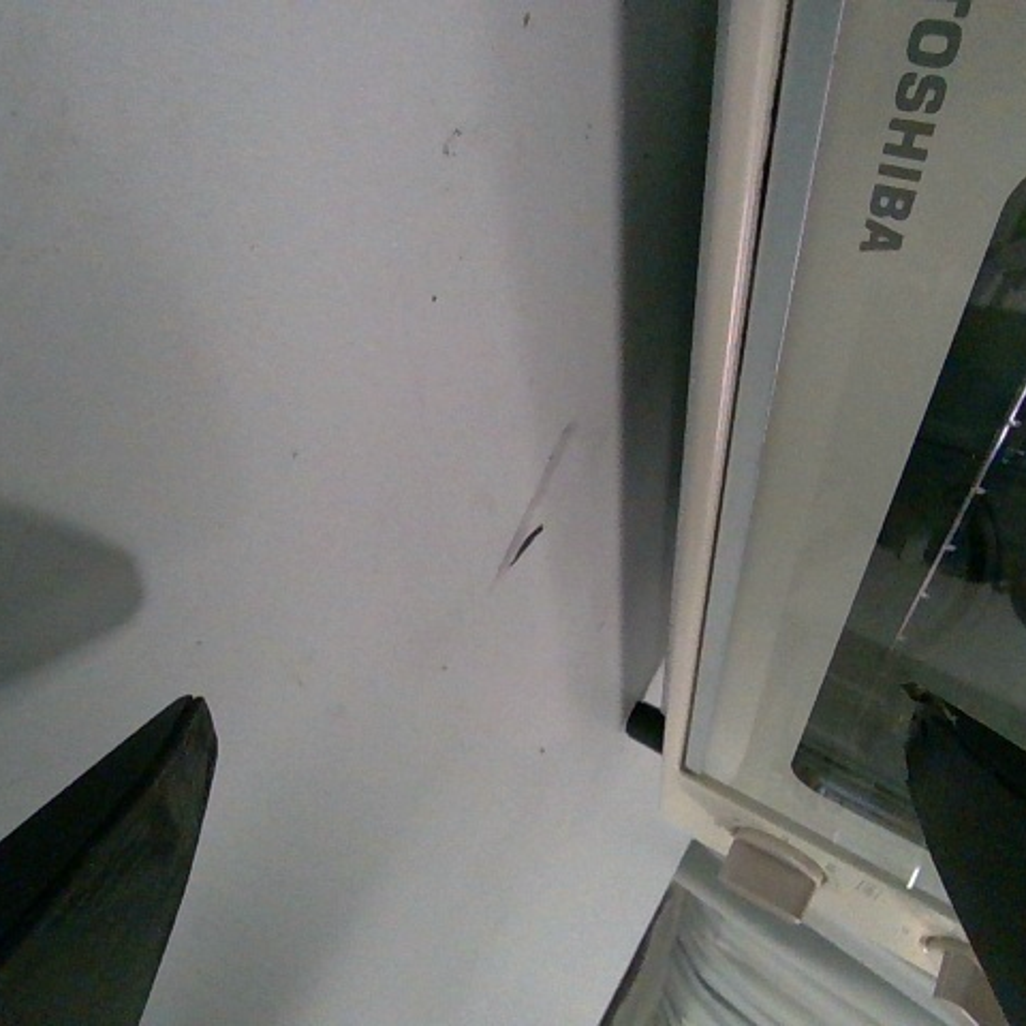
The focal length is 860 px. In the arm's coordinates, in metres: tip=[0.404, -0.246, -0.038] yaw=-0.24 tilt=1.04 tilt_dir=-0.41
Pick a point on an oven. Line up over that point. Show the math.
Oven: at (809, 428)
Where the gripper would land: (265, 576)
Gap right in the image ≈ 0.095 m
Gap up in the image ≈ -0.007 m (measured parallel to the ground, though from here the point appears above the landing spot)
Image right, in the arm's axes = (cos(yaw), sin(yaw)) = (cos(-0.24), sin(-0.24)) = (0.971, -0.238)
Image up, in the arm's axes = (-sin(yaw), cos(yaw)) = (0.238, 0.971)
Move = gap right * image right + gap up * image up = 0.095 * (0.971, -0.238) + (-0.007) * (0.238, 0.971) = (0.091, -0.029) m
New position = tip + move = (0.404, -0.246) + (0.091, -0.029) = (0.495, -0.275) m
Distance to move = sqrt(0.091^2 + (-0.029)^2) = 0.096 m
Lined up to begin with (within 0.02 m)? 0.096 >= 0.02, so no
